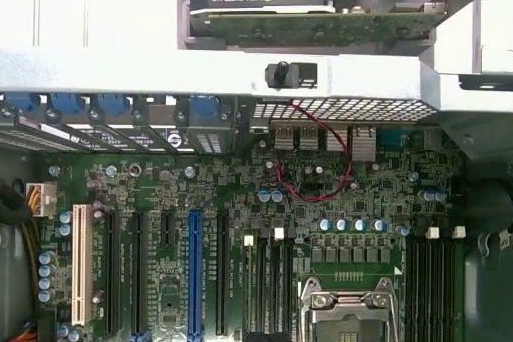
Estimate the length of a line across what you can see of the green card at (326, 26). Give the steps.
True span: about 16.1 cm
Opposite edges: (191, 31), (438, 23)
Apparent span = sqrt((438 - 191)^2 + (31 - 23)^2) = 247 px
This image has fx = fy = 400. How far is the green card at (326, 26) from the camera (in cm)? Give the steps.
Depth = focal length * true span / apparent span = 400 * 16.1 / 247 = 26.1 cm
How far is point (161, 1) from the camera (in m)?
0.308
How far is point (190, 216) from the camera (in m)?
0.291
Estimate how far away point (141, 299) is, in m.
0.294
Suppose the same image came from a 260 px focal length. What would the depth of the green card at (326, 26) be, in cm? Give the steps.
Depth = focal length * true span / apparent span = 260 * 16.1 / 247 = 16.9 cm
